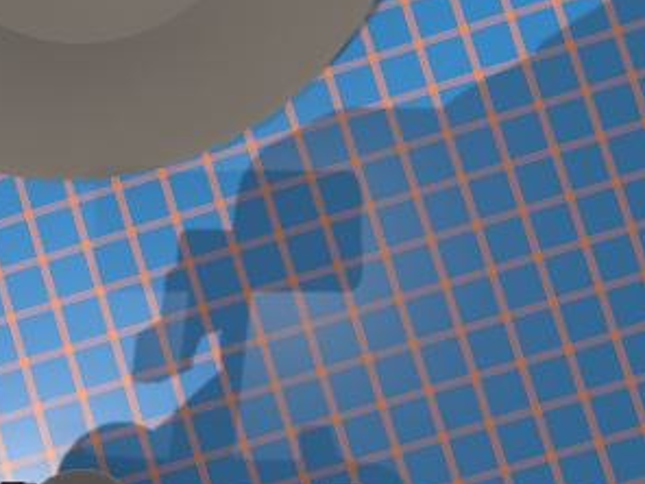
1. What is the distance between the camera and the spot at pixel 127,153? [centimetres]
Its depth is about 15.7 cm.
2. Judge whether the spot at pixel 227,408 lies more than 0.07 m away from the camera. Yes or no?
yes
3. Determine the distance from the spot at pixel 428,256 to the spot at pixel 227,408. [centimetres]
I get 6.2 cm.
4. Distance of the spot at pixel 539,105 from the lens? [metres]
About 0.182 m.
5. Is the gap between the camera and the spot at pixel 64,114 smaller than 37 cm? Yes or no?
yes
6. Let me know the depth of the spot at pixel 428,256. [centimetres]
The depth is 17.8 cm.
